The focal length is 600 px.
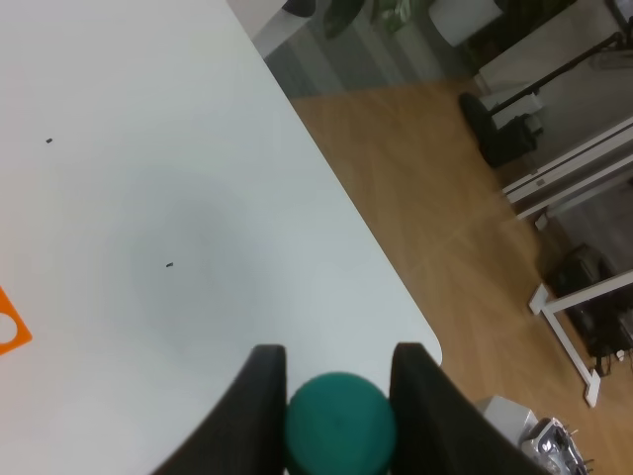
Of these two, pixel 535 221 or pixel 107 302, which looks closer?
pixel 107 302

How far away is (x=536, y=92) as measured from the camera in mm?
2698

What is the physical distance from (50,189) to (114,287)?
79 millimetres

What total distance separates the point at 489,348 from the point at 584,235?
1.30 meters

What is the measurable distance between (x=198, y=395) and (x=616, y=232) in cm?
277.4

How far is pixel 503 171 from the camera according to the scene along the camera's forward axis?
2.73 metres

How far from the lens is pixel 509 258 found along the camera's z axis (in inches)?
90.23

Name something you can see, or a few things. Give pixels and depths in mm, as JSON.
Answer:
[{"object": "teal cap", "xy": [341, 430], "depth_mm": 103}]

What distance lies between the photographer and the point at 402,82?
7.541 feet

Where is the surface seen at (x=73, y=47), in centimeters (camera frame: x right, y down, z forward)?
(-20.1, -15.6, 48.9)

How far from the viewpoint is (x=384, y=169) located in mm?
1840

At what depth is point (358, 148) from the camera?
1782 millimetres

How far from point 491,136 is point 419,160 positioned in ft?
2.31

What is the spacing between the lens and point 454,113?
258.7 centimetres

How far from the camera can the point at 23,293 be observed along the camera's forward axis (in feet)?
1.19

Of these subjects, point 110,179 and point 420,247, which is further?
point 420,247

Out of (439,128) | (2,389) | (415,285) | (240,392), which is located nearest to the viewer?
(240,392)

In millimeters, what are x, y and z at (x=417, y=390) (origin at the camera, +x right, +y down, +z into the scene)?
(16, 25, 99)
